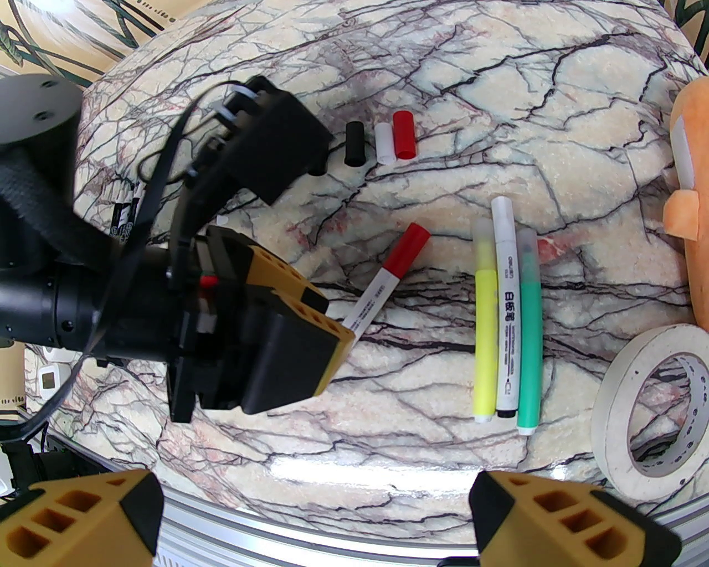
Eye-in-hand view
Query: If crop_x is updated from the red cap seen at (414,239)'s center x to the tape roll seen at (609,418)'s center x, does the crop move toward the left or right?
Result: Right
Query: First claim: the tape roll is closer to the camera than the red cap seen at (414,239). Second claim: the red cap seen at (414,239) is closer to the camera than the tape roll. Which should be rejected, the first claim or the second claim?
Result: The second claim
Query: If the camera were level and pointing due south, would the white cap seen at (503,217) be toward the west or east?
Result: West
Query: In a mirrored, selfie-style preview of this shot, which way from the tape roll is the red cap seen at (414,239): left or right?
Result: Right
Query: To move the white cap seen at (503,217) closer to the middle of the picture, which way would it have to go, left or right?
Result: Left
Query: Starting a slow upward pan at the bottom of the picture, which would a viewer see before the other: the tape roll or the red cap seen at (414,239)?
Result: The tape roll
